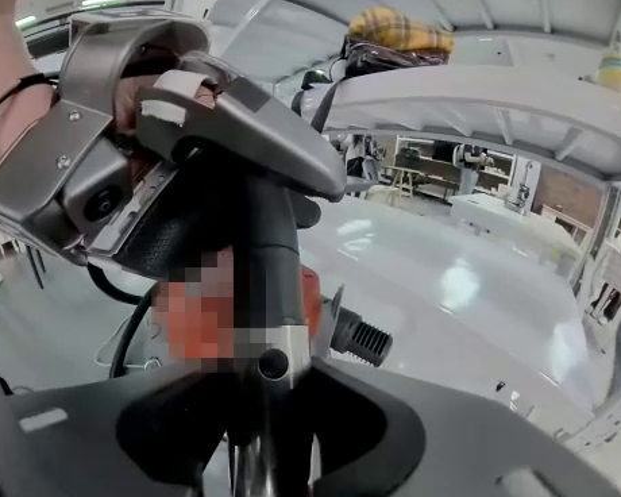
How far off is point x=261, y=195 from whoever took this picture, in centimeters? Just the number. 10.6
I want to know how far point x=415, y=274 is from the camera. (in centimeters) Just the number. 43.3
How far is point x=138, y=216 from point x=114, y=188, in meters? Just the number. 0.030
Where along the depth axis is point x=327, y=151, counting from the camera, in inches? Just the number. 4.6
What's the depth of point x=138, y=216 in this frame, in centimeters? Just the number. 9.0
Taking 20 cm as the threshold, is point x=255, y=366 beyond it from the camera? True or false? false
